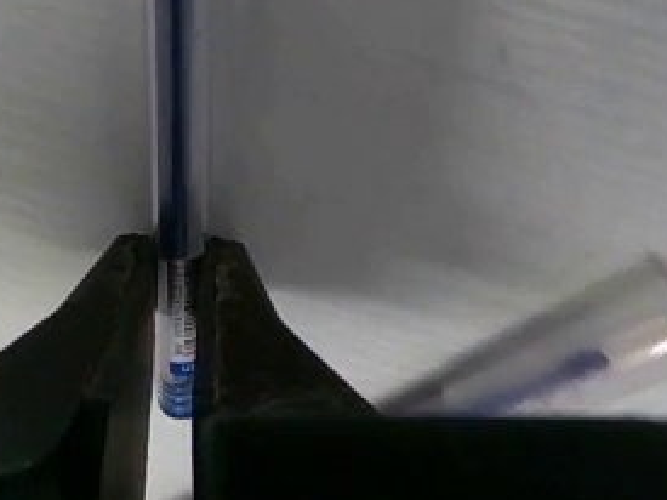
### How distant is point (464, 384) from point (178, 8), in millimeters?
Around 78 millimeters, point to point.

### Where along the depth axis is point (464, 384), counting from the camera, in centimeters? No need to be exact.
Roughly 16 centimeters.

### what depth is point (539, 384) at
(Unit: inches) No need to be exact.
Depth: 6 inches.

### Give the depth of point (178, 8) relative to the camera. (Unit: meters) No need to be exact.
Around 0.12 meters.

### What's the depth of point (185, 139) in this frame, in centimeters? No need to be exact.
About 13 centimeters.

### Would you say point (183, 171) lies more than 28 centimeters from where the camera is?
nope

